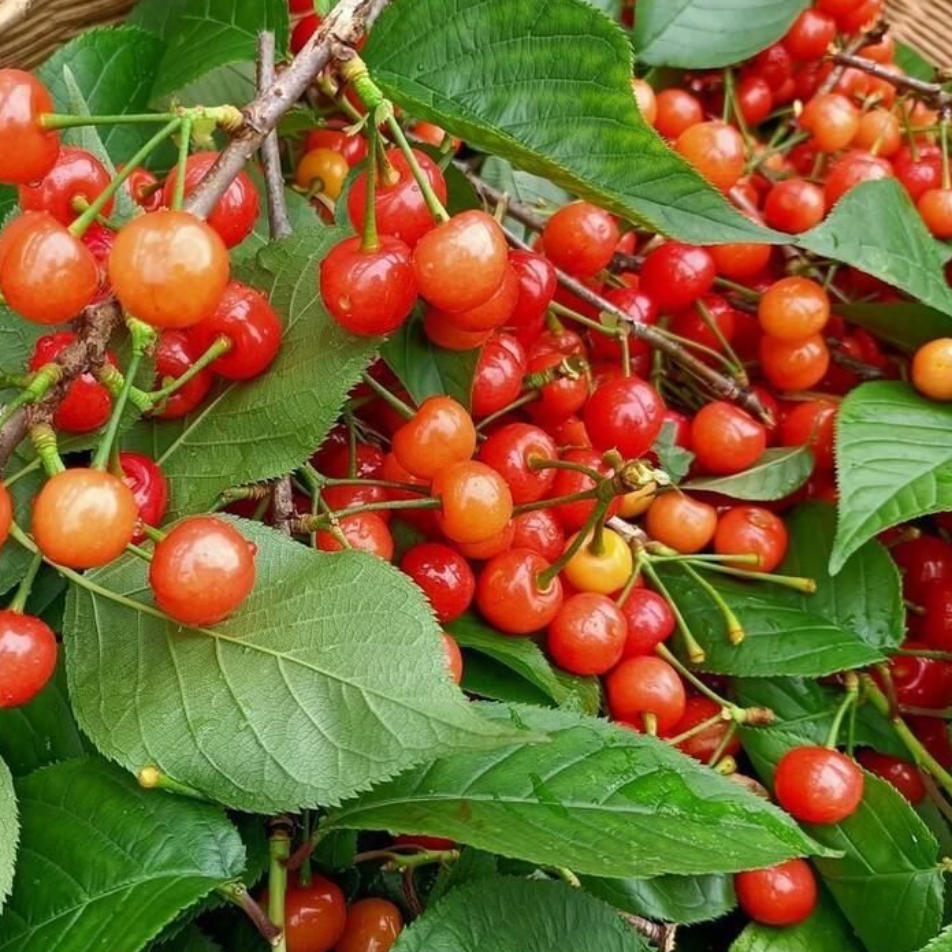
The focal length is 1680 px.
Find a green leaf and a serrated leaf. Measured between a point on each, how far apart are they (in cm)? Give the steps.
Green leaf: pixel (268, 679), depth ≈ 24.1 cm
Serrated leaf: pixel (583, 804), depth ≈ 25.2 cm
Difference in the image plane ≈ 5.1 cm
Depth difference = 25.2 − 24.1 = 1.1 cm
Distance = √(difference in the image plane² + depth difference²) = √(5.1² + 1.1²) = 5.2 cm
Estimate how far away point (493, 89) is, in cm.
27.4
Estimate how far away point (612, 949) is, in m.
0.268
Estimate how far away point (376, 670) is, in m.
0.233
